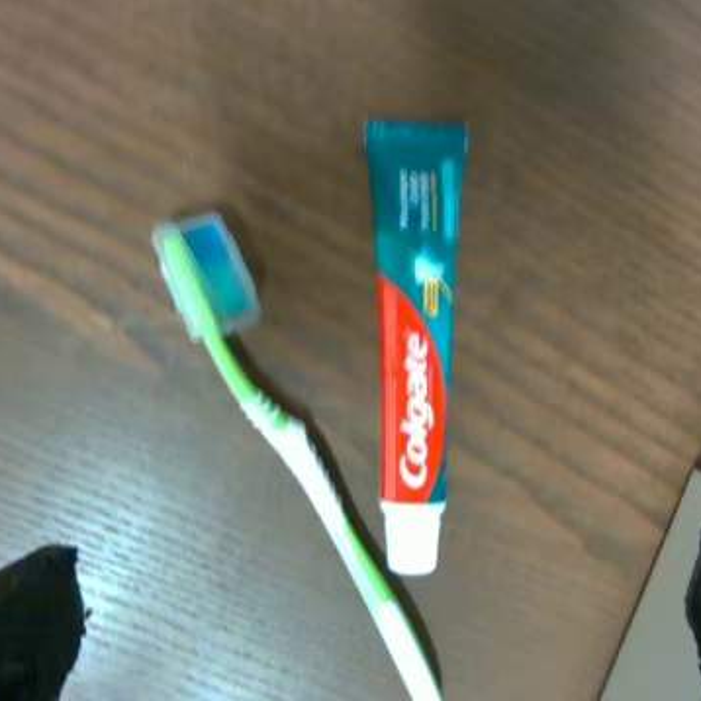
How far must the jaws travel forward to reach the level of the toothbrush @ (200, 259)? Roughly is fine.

0.12 meters more.

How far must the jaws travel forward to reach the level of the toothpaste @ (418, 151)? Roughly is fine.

0.14 meters more.

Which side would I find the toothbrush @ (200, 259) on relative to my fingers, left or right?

The answer is left.

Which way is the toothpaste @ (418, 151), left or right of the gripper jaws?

Pretty sure it's right.

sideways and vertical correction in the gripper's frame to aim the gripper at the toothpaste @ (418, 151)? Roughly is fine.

Move the gripper 0.02 meters to the right and 0.04 meters up.

